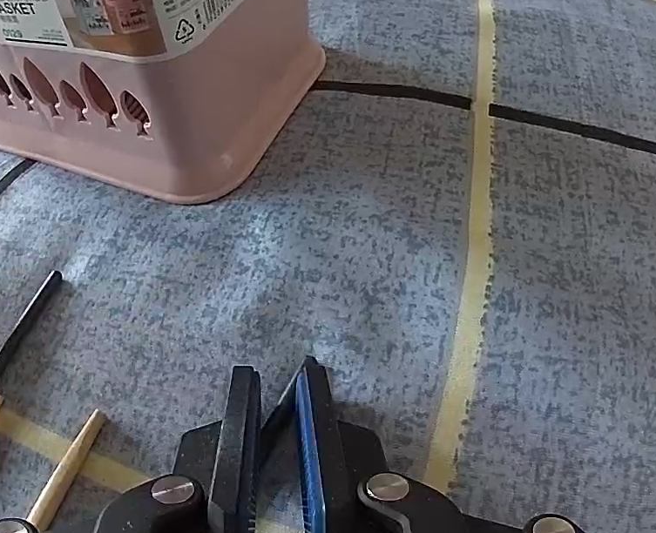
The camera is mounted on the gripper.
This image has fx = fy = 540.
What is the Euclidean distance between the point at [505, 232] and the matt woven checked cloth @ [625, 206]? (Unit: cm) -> 4.7 centimetres.
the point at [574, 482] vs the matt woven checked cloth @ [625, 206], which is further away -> The matt woven checked cloth @ [625, 206].
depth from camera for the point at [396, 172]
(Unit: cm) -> 16.7 centimetres.
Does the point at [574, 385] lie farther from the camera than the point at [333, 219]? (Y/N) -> N.
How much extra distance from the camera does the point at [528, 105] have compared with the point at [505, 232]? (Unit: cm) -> 3.3 centimetres.
